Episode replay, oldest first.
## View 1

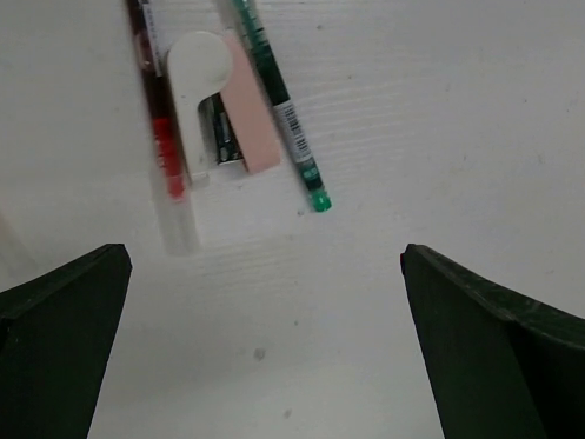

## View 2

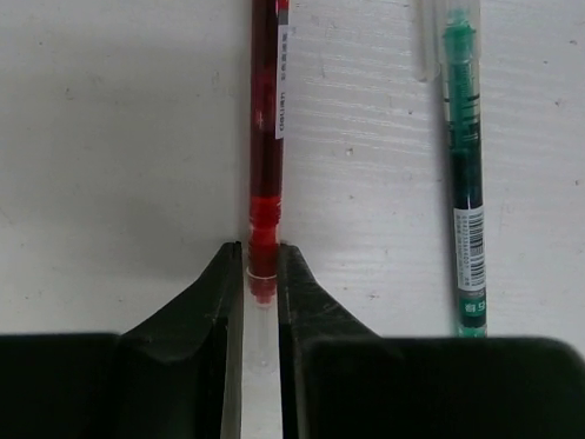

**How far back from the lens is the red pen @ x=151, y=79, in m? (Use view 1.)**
I'd say 0.195 m.

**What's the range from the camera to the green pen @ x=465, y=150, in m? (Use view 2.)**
The camera is 0.133 m from the green pen @ x=465, y=150.

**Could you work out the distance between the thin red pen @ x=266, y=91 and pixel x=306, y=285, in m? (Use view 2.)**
I get 0.055 m.

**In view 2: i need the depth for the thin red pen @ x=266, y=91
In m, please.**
Maybe 0.126 m.

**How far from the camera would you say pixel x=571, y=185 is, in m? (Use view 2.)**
That's 0.147 m.

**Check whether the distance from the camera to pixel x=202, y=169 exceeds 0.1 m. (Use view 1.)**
Yes.

